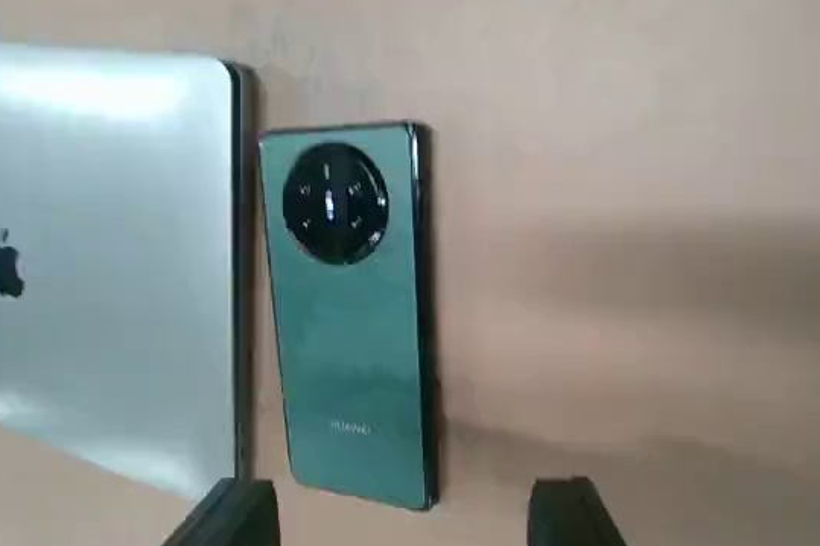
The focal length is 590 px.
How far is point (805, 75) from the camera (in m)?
0.18
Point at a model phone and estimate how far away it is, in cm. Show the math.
Position in the image: (352, 311)
Endpoints: (344, 125), (352, 494)
Apparent span = sqrt((352 - 344)^2 + (494 - 125)^2) = 369 px
Actual span: about 15.6 cm
Distance from the camera = focal length * actual span / apparent span = 590 * 15.6 / 369 = 24.9 cm
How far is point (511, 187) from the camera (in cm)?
21.6
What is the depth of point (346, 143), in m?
0.22
